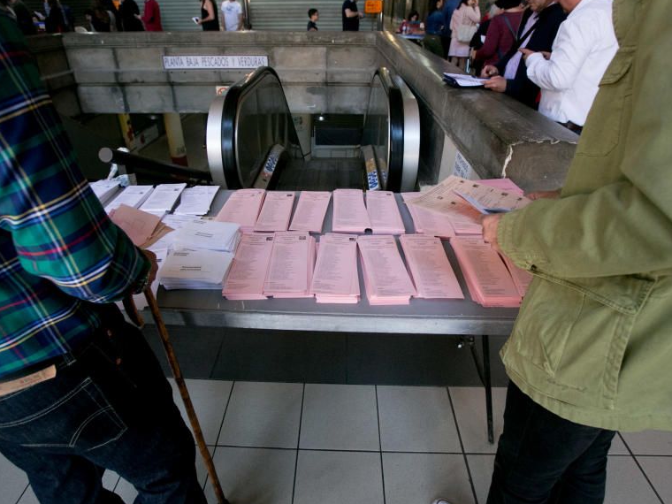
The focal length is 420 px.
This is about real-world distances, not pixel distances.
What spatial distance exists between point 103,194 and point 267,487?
61.5 inches

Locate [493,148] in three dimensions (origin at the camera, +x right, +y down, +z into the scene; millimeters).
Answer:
(776, -508, 2038)

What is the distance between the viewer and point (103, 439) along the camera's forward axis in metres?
1.04

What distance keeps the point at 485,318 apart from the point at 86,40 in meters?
9.28

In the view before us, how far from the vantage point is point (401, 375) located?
2.54 metres

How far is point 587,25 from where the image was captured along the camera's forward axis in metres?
2.24

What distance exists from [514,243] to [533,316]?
0.19 meters

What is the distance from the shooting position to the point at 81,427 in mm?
992

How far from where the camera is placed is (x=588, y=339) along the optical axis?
0.85 metres

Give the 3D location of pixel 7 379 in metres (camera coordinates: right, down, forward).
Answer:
(-0.69, 0.27, 0.89)

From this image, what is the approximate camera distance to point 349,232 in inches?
69.6

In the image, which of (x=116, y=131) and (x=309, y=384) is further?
(x=116, y=131)

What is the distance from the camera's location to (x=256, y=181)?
417 cm

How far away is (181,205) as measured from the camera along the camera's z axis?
6.35 ft

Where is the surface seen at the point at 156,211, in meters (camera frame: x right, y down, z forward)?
(-0.80, -0.18, 1.86)

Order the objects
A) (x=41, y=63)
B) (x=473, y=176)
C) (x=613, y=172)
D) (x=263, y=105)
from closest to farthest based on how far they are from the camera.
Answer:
(x=613, y=172) < (x=473, y=176) < (x=263, y=105) < (x=41, y=63)

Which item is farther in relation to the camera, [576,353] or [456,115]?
[456,115]

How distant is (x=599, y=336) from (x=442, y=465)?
4.85ft

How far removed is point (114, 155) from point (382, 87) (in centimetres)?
230

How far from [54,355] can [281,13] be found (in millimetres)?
11834

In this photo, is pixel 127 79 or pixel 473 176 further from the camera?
pixel 127 79

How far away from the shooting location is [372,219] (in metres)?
1.83

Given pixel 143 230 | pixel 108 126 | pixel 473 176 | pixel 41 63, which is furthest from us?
pixel 108 126
